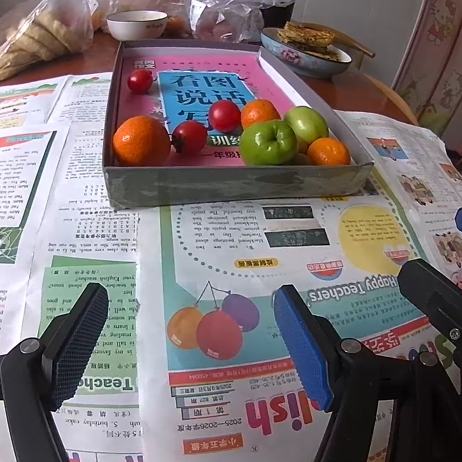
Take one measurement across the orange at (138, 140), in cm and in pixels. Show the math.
True size ~ 4.2 cm
Edge pixels: (112, 140), (170, 140)
Apparent size = 170 - 112 = 58 px
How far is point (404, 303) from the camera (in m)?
0.169
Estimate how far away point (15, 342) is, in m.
0.132
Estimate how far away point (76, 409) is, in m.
0.114
